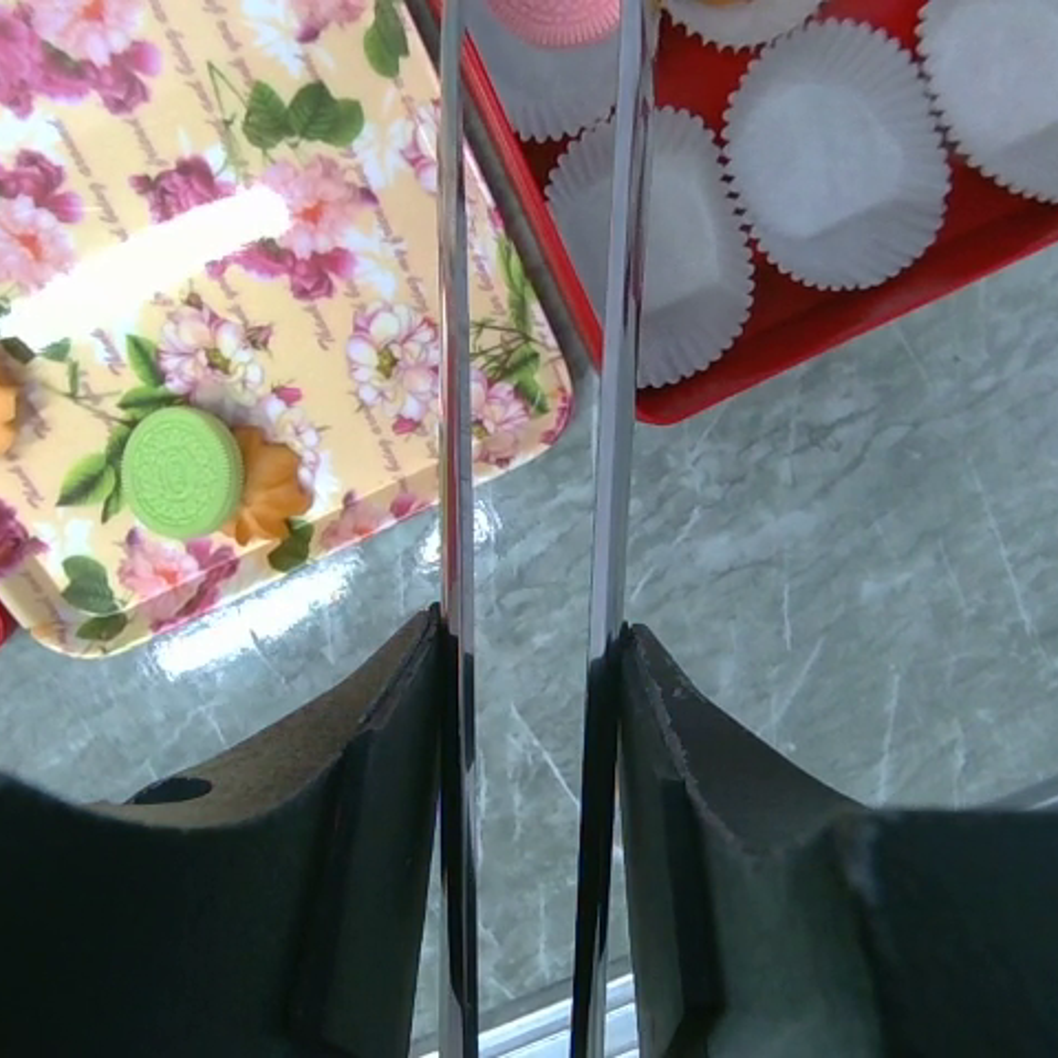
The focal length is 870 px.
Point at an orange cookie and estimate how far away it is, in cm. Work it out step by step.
Position in the image: (274, 497)
Endpoints: (264, 539), (275, 443)
Span in pixels = sqrt((275 - 264)**2 + (539 - 443)**2) = 97 px
True span ~ 3.5 cm
Depth = focal length * true span / span in pixels = 870 * 3.5 / 97 = 31.4 cm
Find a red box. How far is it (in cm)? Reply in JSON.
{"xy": [995, 230], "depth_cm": 27.8}
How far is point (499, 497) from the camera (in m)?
0.32
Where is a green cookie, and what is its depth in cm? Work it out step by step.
Position in the image: (181, 472)
Endpoints: (182, 408), (182, 538)
Span in pixels = 538 - 408 = 130 px
True span ~ 4.3 cm
Depth = focal length * true span / span in pixels = 870 * 4.3 / 130 = 28.8 cm
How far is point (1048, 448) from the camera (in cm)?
33.8
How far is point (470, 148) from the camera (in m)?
0.27
